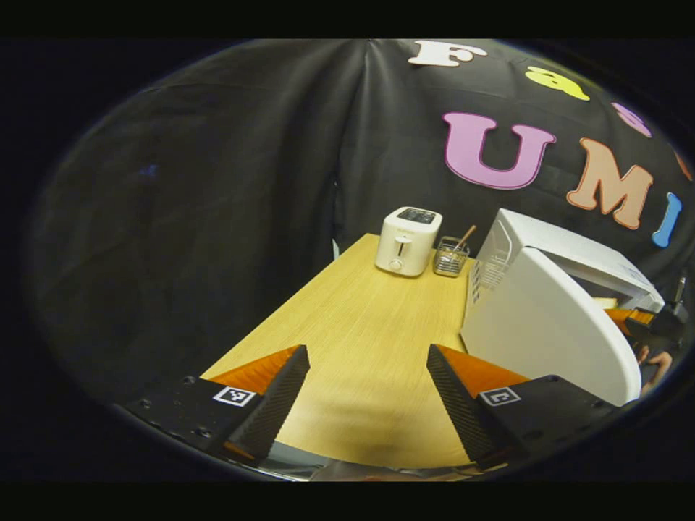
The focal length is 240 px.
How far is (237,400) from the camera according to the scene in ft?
0.219

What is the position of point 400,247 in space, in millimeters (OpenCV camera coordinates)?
(115, -33, 489)

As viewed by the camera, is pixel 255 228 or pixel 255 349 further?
pixel 255 228

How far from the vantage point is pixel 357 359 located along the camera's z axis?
32.5cm

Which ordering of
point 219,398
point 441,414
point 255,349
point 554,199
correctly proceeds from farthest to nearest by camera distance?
point 554,199
point 255,349
point 441,414
point 219,398

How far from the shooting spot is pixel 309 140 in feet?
1.780

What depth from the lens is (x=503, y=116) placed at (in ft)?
1.318

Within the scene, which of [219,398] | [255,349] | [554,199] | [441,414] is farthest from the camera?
[554,199]

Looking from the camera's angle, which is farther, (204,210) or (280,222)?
(280,222)

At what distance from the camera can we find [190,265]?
0.408 meters

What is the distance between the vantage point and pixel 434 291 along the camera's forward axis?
0.489 meters

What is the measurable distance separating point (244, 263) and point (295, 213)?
21.1cm

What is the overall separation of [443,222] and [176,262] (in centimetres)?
70.2

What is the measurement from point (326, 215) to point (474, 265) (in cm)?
48.4

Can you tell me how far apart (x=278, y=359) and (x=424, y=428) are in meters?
0.247

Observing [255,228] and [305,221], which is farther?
[305,221]

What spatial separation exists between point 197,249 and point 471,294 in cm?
57.9

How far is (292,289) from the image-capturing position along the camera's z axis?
73.5 centimetres

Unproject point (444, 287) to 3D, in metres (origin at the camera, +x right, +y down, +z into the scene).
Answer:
(0.226, 0.073, 0.506)

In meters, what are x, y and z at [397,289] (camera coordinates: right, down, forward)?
(0.110, 0.071, 0.493)

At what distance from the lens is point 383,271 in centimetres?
55.6

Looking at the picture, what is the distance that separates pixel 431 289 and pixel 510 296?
0.259 meters

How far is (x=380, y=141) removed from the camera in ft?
1.982
